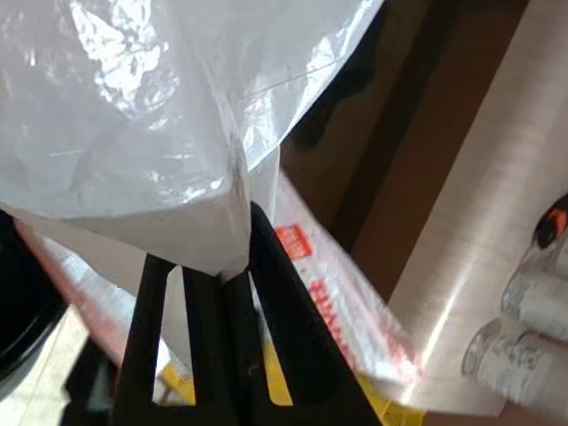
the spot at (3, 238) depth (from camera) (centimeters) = 52.7
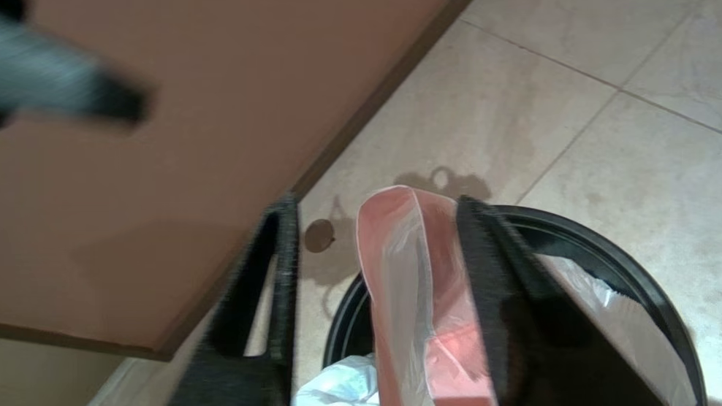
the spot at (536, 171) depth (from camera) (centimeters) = 64.1
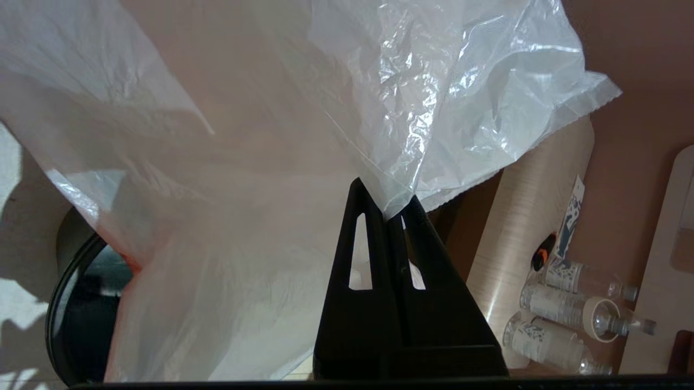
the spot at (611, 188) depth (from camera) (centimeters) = 91.6
